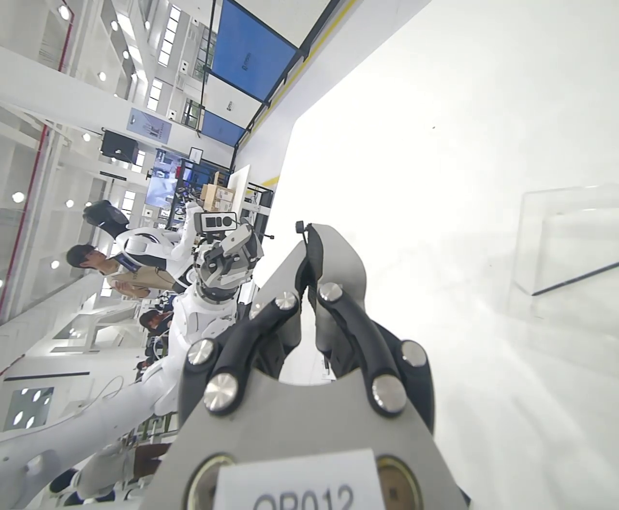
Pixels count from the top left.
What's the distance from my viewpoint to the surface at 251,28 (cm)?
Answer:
226.0cm
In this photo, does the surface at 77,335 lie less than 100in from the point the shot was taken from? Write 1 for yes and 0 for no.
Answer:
0
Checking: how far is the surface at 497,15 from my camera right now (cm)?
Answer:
24.7cm
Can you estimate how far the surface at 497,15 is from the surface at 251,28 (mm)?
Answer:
2942mm
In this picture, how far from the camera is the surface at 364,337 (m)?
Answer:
0.067m
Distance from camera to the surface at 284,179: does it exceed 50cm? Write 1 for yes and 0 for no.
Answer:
1
